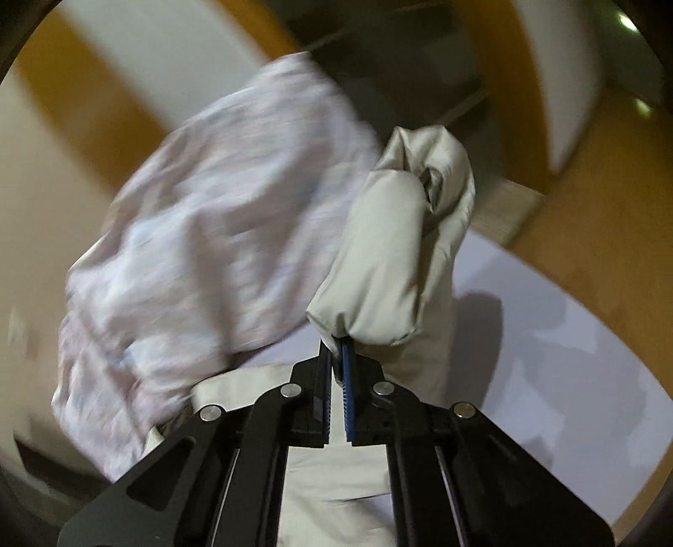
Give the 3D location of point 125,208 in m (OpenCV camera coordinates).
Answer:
(-0.313, -0.102, 0.284)

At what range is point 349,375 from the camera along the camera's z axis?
0.092 metres

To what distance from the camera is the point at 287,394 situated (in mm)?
77

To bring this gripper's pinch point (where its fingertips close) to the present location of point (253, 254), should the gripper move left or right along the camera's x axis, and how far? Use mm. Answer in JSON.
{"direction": "left", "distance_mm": 108}

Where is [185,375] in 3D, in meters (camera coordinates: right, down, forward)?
(-0.259, 0.172, 0.375)

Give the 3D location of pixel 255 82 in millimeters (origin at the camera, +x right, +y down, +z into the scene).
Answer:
(-120, -294, 298)

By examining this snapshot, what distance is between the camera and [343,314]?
11.5 cm

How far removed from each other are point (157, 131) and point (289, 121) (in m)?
0.247

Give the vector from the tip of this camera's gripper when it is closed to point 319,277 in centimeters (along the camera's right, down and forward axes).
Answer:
(-2.2, -3.6, 22.1)

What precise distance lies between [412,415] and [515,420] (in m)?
0.183

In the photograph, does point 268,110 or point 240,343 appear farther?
point 240,343

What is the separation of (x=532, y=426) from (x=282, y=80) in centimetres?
52.0

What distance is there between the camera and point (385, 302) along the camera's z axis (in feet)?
0.368

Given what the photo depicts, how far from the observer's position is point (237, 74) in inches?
12.96

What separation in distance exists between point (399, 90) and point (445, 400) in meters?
0.977

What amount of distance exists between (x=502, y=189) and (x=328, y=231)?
145.1 centimetres

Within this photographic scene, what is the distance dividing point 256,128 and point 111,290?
1.125 feet

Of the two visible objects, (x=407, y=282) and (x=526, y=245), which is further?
(x=526, y=245)

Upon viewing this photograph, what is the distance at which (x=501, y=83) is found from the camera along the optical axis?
2.456ft

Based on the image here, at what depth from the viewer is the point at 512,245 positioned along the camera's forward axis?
3.448 feet

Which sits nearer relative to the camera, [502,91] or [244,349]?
[244,349]

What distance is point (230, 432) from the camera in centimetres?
6.5

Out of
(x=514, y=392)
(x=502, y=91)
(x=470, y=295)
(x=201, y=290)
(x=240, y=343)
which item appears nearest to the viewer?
(x=514, y=392)

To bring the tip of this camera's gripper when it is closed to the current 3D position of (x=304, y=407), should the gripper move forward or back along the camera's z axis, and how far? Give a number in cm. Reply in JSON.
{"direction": "back", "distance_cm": 5.3}

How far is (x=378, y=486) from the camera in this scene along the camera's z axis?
17.2 centimetres

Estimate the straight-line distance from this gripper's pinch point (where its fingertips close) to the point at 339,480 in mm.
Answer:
169

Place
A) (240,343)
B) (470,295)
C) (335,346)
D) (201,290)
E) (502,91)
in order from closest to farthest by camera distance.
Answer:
(335,346) < (470,295) < (201,290) < (240,343) < (502,91)
